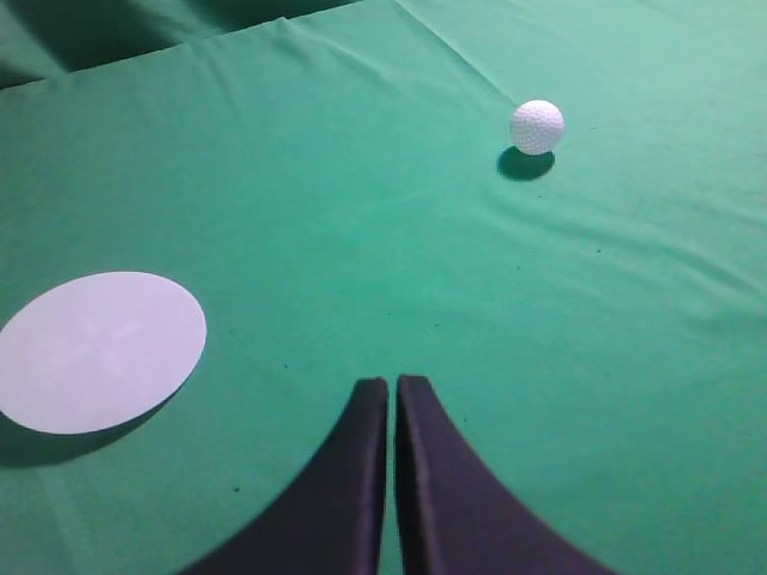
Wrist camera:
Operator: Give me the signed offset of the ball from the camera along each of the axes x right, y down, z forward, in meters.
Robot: (0.112, -0.108, 0.432)
